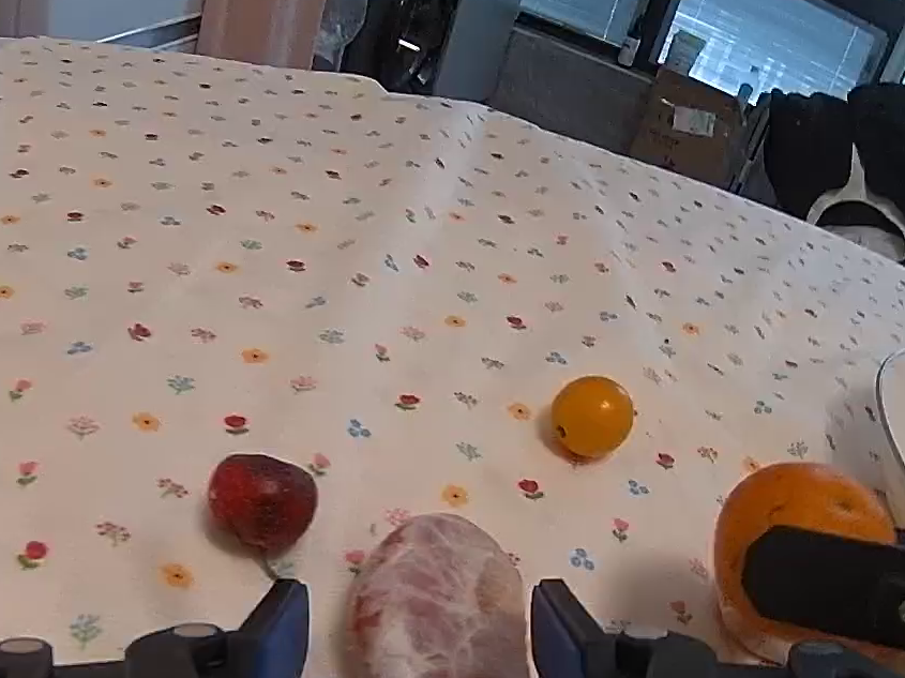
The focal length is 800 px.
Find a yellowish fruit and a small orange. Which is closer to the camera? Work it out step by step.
Yellowish fruit: at (589, 410), depth ≈ 23.8 cm
Small orange: at (792, 493), depth ≈ 15.7 cm
Depths: 15.7 < 23.8
Closer to the camera: small orange
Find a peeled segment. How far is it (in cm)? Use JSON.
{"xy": [440, 599], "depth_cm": 16.8}
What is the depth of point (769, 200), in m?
1.170
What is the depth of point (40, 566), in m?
0.164
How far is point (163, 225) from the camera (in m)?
0.285
